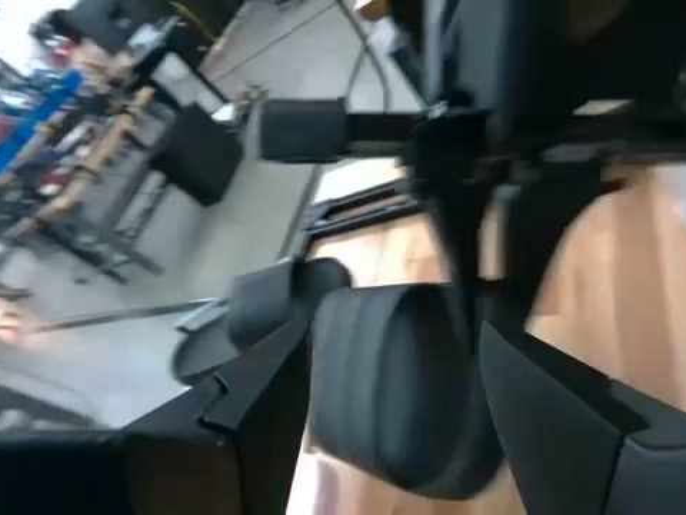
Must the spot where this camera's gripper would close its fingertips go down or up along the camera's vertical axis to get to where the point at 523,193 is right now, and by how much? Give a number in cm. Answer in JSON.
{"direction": "up", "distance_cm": 4.5}

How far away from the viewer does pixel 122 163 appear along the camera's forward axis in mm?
3954

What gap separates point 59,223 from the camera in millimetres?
3705

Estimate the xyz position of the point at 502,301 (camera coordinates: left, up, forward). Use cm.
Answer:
(-6.9, -1.9, 19.8)

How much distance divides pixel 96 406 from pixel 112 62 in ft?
9.80

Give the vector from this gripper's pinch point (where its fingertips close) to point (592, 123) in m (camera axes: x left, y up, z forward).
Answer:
(-0.062, 0.061, 0.029)

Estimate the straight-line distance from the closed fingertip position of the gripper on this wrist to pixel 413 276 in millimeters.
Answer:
557

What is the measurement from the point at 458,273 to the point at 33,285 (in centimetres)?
453.8

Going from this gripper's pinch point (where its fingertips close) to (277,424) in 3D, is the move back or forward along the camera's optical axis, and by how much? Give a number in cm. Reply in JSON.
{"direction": "back", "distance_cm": 3.4}

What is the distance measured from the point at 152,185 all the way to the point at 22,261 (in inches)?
47.74

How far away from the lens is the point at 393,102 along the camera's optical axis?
10.002ft

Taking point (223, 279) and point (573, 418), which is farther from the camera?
point (223, 279)

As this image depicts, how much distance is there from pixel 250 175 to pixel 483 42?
154.08 inches

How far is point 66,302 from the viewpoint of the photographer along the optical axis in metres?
3.99

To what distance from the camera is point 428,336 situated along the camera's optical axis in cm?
21.8

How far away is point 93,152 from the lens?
11.726 ft

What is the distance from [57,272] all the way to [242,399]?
15.212 feet

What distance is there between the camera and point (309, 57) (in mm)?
4630

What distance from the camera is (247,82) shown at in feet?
17.51

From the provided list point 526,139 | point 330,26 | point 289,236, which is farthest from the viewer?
point 330,26

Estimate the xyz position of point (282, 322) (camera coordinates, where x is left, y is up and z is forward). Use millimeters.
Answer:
(60, -64, 461)

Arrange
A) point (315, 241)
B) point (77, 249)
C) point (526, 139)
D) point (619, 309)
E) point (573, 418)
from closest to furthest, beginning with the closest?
point (573, 418) → point (526, 139) → point (619, 309) → point (315, 241) → point (77, 249)

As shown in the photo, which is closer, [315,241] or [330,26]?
[315,241]

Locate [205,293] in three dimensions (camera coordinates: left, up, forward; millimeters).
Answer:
(913, -242, 3116)

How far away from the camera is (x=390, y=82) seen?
3261 millimetres

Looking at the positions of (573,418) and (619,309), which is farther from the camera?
(619,309)

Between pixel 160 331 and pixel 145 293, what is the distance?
0.66m
